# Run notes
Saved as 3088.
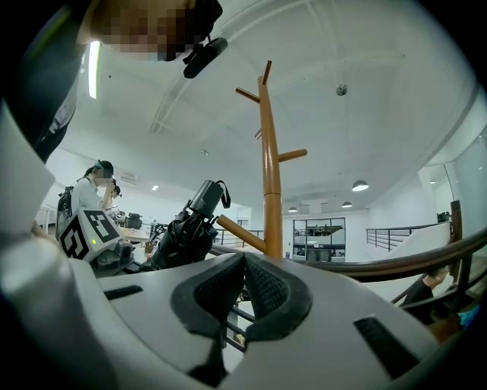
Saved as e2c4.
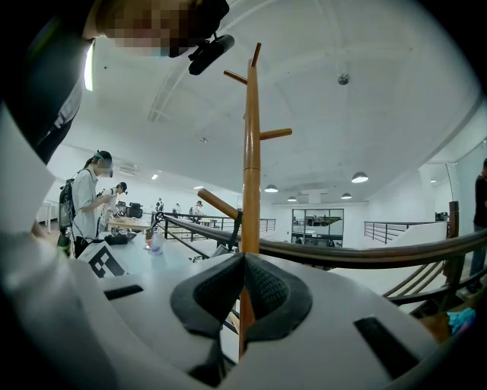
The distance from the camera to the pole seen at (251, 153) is 21 centimetres.
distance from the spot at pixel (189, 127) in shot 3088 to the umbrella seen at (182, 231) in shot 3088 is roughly 340 centimetres
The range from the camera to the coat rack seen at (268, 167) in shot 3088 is 20 centimetres.
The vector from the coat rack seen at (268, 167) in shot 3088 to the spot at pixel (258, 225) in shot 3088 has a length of 635 centimetres.
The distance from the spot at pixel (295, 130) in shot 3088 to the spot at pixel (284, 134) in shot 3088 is 30 centimetres.
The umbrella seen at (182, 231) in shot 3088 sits 13 centimetres from the camera.
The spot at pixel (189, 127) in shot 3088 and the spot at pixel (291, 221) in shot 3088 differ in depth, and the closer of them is the spot at pixel (189, 127) in shot 3088.
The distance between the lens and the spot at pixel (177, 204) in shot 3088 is 466 centimetres.
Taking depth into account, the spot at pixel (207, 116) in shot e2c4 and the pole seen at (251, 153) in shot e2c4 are 324 centimetres apart.
